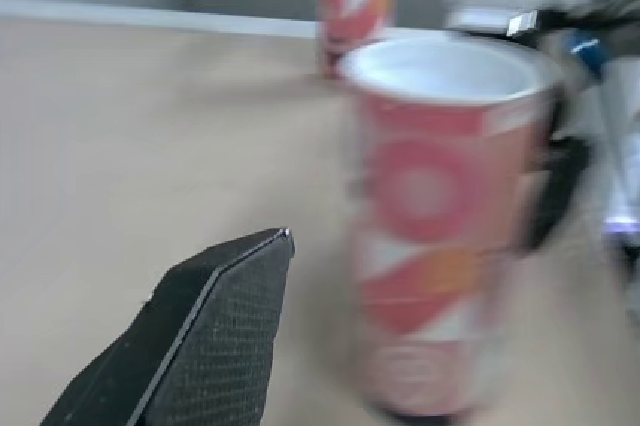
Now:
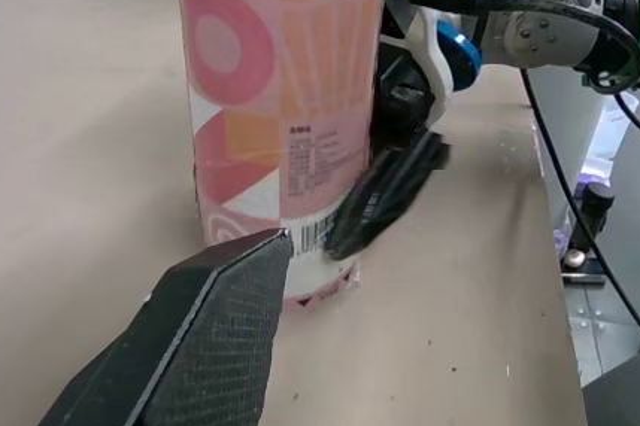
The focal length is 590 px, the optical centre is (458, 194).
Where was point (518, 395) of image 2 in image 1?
out of view
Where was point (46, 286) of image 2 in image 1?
out of view
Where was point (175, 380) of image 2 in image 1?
on the gripper
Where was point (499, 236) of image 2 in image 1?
[584, 327]
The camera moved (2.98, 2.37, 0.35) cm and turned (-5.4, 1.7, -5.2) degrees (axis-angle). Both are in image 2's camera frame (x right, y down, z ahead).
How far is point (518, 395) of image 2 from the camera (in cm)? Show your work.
In image 1: out of view, so can't triangulate
Estimated depth ~ 22.5 cm
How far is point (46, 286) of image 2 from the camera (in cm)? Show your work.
In image 1: out of view, so can't triangulate
Estimated depth ~ 22.8 cm
